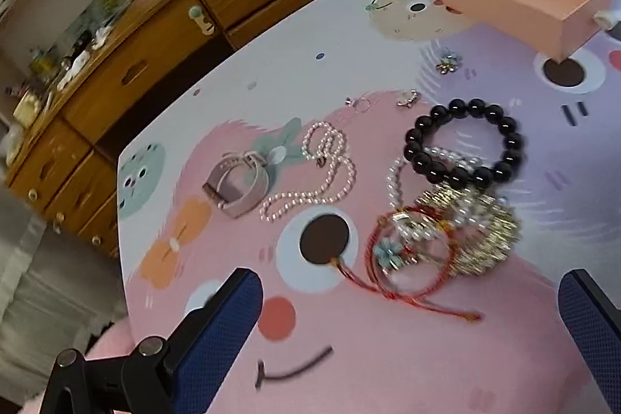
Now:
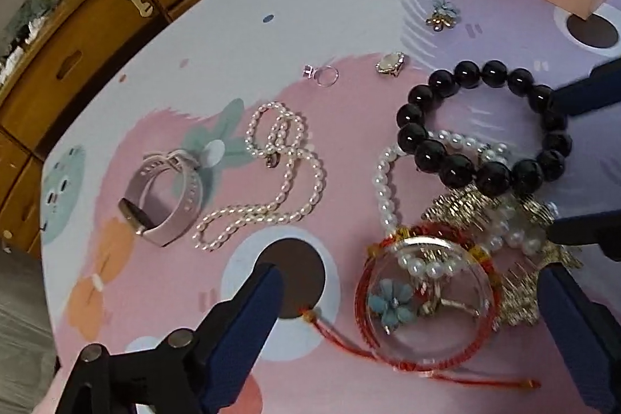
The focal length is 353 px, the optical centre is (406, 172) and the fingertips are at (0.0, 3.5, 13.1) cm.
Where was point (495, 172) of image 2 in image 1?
[460, 175]
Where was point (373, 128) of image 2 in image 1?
[390, 144]
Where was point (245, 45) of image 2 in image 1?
[300, 76]
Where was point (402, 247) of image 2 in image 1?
[398, 219]
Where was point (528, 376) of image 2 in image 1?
[472, 310]
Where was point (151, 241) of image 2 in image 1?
[227, 213]
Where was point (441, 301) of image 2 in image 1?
[419, 255]
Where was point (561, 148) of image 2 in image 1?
[512, 161]
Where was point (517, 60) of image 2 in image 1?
[497, 98]
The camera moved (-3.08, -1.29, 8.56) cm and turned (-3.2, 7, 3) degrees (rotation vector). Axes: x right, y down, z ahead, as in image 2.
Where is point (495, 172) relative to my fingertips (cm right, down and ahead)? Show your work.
Match in image 1: (460, 175)
Lens distortion: small
With the camera's turn undone = (460, 175) rotated by (3.2, -7, -3) degrees = (416, 154)
Parallax in x = 416 − 495 = -79 px
Pixels from centre = 416 − 406 = 10 px
Depth = (focal length × move right − pixels from centre × move ahead) / parallax = (353 × (-3.08) − 10 × 8.56) / (-79) = (-1087.24 − 85.6) / (-79) = -1172.84 / (-79) = 14.8 cm
Right of the camera = (x − centre x) × depth / focal length = (495 − 406) × 14.8 / 353 = 3.7 cm
Down from the camera = (y − centre y) × depth / focal length = (172 − 172) × 14.8 / 353 = 0.0 cm
From the fingertips = (right, down, depth) − fingertips = (3.7, 0.0, 14.8) − (0.0, 3.5, 13.1) = (3.7, -3.5, 1.7) cm
If I closed now, would that point be between the fingertips? no
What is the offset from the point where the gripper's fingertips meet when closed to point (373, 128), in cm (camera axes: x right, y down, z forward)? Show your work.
Match in image 1: (390, 144)
Lens distortion: small
With the camera's turn undone = (390, 144) rotated by (3.2, -7, -3) degrees = (344, 126)
Parallax in x = 344 − 373 = -29 px
Pixels from centre = 344 − 406 = -62 px
Depth = (focal length × move right − pixels from centre × move ahead) / parallax = (353 × (-3.08) − (-62) × 8.56) / (-29) = (-1087.24 − (-530.72)) / (-29) = -556.52 / (-29) = 19.2 cm
Right of the camera = (x − centre x) × depth / focal length = (373 − 406) × 19.2 / 353 = -1.8 cm
Down from the camera = (y − centre y) × depth / focal length = (128 − 172) × 19.2 / 353 = -2.4 cm
From the fingertips = (right, down, depth) − fingertips = (-1.8, -2.4, 19.2) − (0.0, 3.5, 13.1) = (-1.8, -5.9, 6.1) cm
If I closed now, would that point be between the fingertips? no
